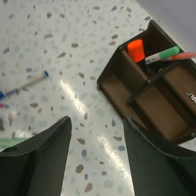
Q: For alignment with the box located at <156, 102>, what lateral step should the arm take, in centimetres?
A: 10.7 cm to the right
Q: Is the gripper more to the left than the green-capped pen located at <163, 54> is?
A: yes
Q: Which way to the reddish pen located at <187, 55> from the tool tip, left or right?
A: right
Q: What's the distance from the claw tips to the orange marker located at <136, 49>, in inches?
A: 6.8 in
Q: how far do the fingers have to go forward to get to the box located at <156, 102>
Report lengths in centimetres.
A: 10.2 cm
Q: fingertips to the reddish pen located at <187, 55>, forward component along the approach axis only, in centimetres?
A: 12.5 cm
